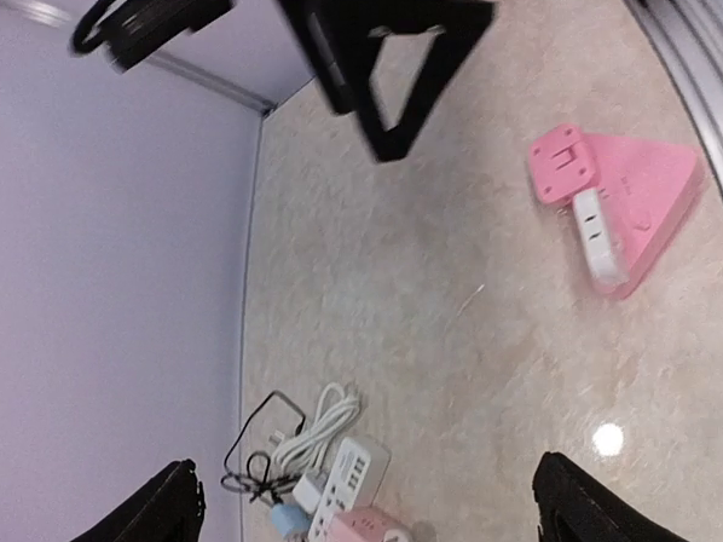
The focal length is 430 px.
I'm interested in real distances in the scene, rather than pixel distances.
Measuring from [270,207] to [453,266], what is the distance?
16.68 inches

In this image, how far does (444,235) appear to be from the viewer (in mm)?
458

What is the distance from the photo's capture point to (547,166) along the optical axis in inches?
13.19

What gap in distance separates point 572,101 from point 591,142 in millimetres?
85

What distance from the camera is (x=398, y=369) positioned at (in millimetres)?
461

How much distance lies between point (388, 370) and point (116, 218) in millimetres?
515

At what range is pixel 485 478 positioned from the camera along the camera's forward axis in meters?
0.354

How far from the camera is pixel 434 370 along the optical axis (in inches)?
16.81

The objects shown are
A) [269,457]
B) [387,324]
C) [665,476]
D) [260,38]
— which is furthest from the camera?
[260,38]

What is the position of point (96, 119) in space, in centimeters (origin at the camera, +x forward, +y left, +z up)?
(64.0, 48.2, 27.6)

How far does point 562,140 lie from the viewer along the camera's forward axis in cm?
32.5

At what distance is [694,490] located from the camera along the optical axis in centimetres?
22.0

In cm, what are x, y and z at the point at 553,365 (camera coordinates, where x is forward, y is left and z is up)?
(33.7, -16.5, -8.2)

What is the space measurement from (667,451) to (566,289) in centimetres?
16.5

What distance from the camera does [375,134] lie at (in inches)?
6.85

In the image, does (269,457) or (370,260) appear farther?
(269,457)

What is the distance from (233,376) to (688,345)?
26.71 inches

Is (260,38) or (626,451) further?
(260,38)

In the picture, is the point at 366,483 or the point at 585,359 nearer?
the point at 585,359

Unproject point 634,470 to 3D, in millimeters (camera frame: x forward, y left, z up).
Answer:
(262, -213, -155)

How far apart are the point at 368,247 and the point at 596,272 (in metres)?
0.326

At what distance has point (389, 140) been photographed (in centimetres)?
18.0

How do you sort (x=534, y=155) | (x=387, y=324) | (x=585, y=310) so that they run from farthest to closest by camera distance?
(x=387, y=324) > (x=534, y=155) > (x=585, y=310)
